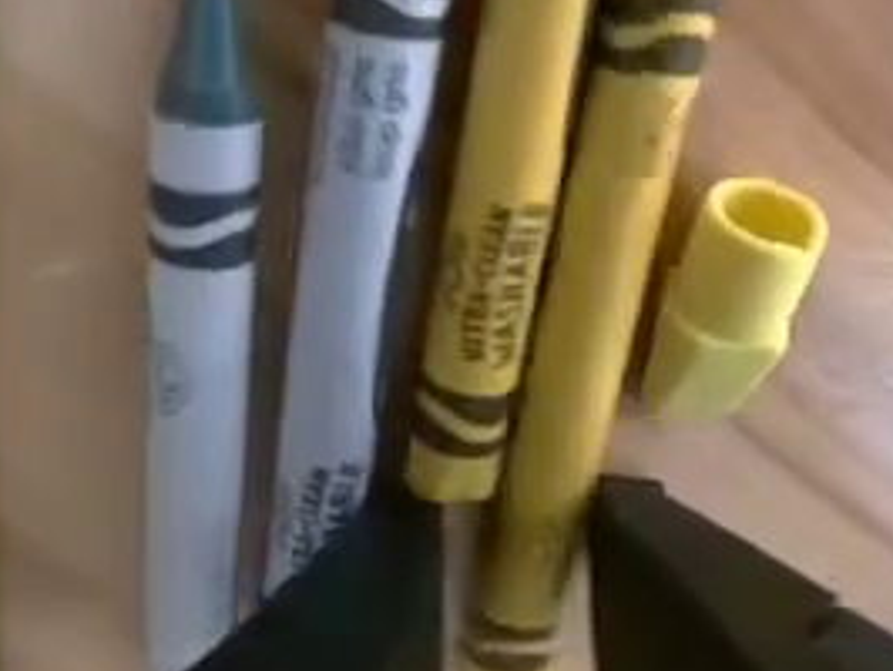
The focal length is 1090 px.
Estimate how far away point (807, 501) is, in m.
0.110
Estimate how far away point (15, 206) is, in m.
0.088
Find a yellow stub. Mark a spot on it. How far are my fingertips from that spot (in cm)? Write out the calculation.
Where the fingertips would meet: pixel (525, 511), depth ≈ 10.9 cm
Yellow stub: pixel (730, 293), depth ≈ 8.9 cm
Forward = object depth - fingertip depth = 8.9 - 10.9 = -2.0 cm
Right of the fingertips ≈ 1.5 cm
Down from the fingertips ≈ -2.1 cm
Distance = sqrt(forward^2 + right^2 + down^2) = sqrt((-2.0)^2 + 1.5^2 + (-2.1)^2) = 3.3 cm
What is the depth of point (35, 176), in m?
0.087
